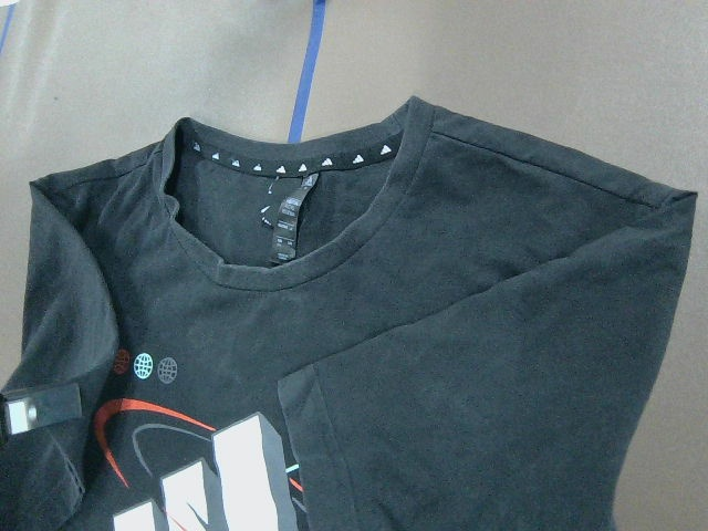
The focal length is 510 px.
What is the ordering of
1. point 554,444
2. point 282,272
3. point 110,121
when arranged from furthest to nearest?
point 110,121 > point 282,272 > point 554,444

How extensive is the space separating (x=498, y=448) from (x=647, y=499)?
6.5 centimetres

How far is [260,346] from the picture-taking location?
322 mm

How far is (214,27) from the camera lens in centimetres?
40.3

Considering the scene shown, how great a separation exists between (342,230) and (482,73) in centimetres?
12.3

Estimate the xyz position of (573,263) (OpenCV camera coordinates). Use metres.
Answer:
(0.107, 0.000, 0.251)

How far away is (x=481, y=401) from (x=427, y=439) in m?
0.035

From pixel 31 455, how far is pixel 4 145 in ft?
0.983

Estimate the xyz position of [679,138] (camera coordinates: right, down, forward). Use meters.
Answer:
(0.157, -0.061, 0.247)

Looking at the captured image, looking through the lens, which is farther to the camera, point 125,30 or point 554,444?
point 125,30

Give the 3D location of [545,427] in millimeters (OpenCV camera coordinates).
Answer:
(90, 78, 242)

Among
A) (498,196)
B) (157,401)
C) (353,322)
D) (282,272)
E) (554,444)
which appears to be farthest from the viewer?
(157,401)

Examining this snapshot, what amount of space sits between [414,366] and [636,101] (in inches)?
7.01

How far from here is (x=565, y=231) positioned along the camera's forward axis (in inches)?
10.15

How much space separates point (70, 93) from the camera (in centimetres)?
46.7

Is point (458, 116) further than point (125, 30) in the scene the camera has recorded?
No

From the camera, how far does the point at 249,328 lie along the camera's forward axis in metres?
0.328

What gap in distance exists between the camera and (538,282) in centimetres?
25.7

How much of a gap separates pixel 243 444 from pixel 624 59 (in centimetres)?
30.5

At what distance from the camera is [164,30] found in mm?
428

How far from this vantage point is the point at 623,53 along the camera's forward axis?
26.6cm

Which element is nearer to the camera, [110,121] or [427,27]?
[427,27]

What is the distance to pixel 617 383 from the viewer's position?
0.233m
